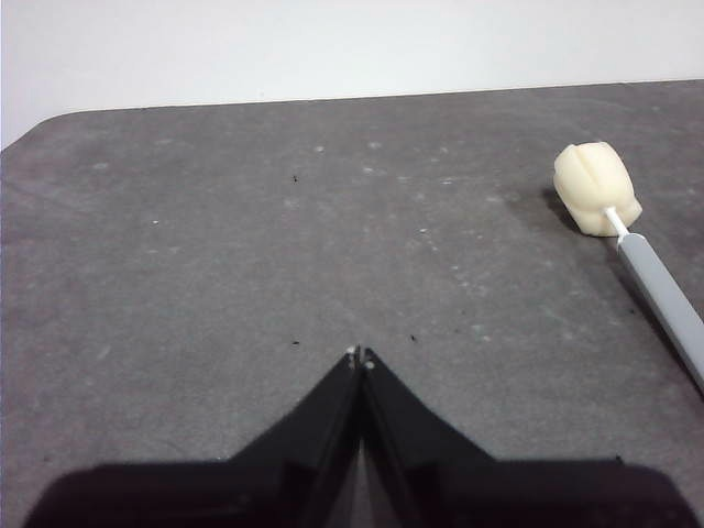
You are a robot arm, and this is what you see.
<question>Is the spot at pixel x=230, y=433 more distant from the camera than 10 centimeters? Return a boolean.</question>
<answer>true</answer>
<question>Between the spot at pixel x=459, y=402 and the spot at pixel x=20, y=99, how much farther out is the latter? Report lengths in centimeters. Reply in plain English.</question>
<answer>The spot at pixel x=20, y=99 sits 42.2 centimeters further back.</answer>
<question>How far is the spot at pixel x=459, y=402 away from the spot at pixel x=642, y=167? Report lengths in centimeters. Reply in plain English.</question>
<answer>I'd say 38.3 centimeters.</answer>
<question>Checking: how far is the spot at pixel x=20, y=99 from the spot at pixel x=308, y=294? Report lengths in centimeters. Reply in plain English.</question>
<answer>They're about 60.4 centimeters apart.</answer>
